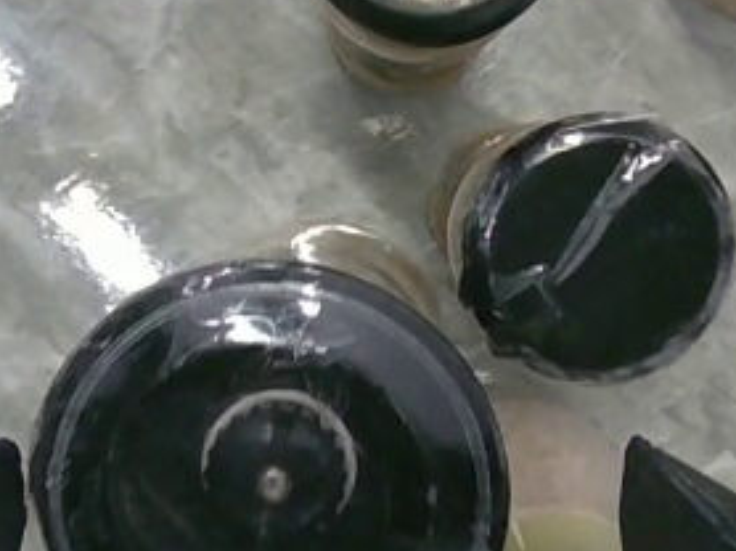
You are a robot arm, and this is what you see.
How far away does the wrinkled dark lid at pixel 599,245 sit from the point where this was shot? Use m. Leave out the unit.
0.152
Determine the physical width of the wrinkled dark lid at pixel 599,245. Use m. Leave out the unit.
0.039
